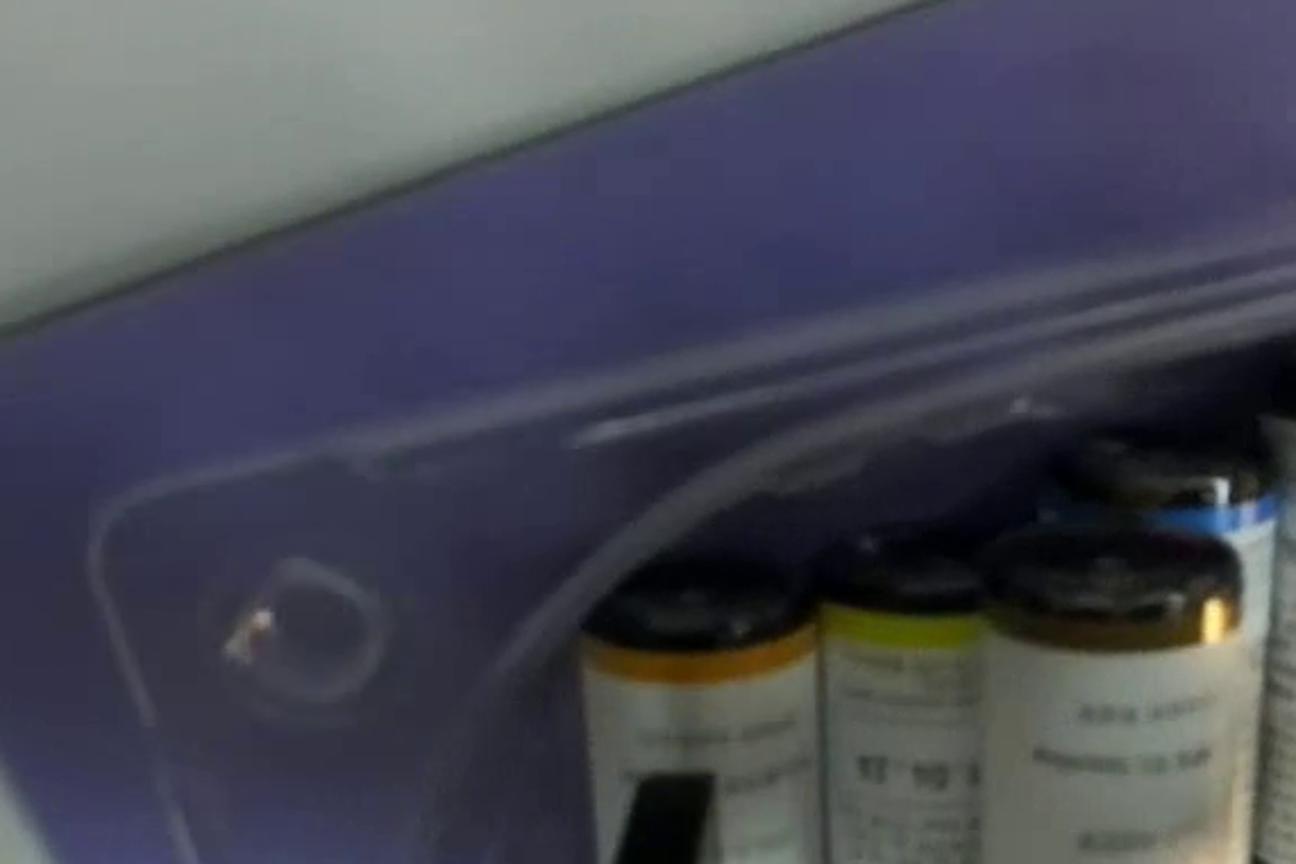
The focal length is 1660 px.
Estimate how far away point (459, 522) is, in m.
0.180
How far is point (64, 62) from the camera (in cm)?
16.0
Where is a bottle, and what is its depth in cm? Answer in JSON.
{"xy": [1117, 667], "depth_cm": 15.1}
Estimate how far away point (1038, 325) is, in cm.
18.3
